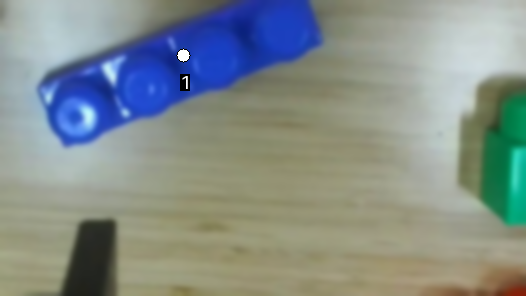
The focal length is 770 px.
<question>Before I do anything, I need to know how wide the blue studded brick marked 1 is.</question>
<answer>About 0.034 metres.</answer>
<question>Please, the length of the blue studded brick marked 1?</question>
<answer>About 0.123 metres.</answer>
